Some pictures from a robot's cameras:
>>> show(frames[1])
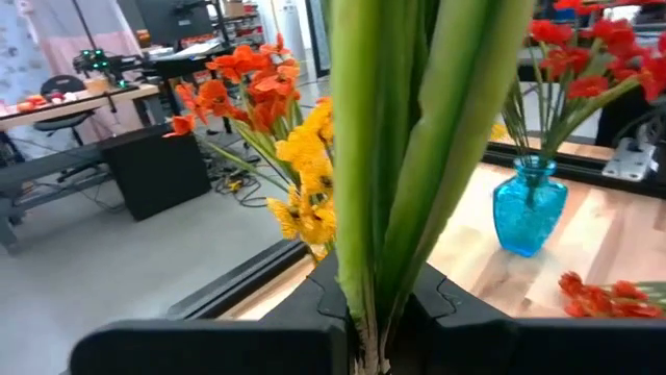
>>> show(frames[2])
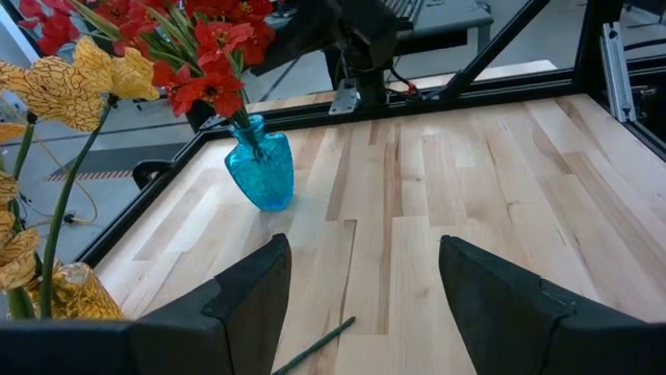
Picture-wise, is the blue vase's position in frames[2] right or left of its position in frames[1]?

Left

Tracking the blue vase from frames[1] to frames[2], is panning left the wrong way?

No

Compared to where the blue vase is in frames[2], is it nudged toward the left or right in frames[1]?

Right

